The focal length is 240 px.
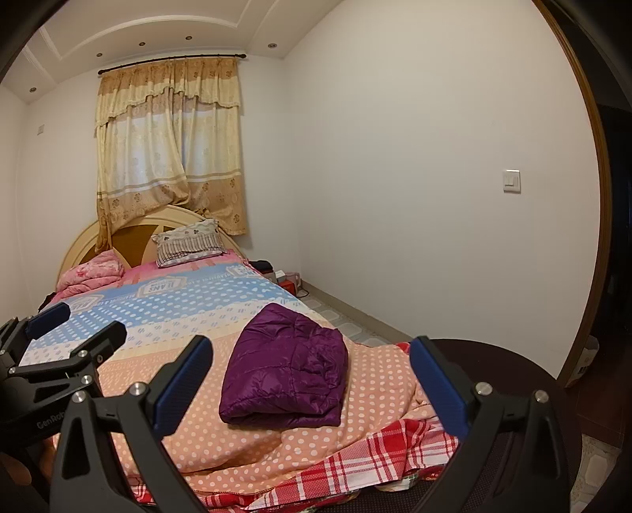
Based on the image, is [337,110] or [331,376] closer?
[331,376]

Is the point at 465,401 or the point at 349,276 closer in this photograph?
the point at 465,401

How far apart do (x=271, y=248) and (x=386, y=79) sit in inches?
71.70

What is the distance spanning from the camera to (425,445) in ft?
0.877

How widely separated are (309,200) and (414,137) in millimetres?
1191

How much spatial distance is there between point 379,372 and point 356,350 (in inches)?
4.35

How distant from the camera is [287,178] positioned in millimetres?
2297

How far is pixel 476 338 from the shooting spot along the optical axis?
972mm

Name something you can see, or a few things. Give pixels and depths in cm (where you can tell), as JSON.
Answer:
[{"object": "red plaid cloth", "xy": [348, 462], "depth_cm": 24.8}, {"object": "dark round footboard", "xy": [513, 355]}, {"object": "purple jacket", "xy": [286, 376], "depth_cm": 38.2}, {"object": "floor strip", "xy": [348, 315], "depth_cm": 194.3}]

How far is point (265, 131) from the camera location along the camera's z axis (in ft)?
6.843

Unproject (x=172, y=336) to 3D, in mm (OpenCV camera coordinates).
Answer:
(-441, 224, 674)

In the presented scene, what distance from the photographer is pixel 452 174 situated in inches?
36.62

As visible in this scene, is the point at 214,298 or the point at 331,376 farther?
the point at 214,298

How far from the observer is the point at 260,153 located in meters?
2.118

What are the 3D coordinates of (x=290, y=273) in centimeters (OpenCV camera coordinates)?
(-18.5, 5.8, 250.3)

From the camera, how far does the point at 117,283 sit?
128.3 cm

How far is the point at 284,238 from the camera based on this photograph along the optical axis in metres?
2.431

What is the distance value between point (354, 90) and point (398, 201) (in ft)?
2.777
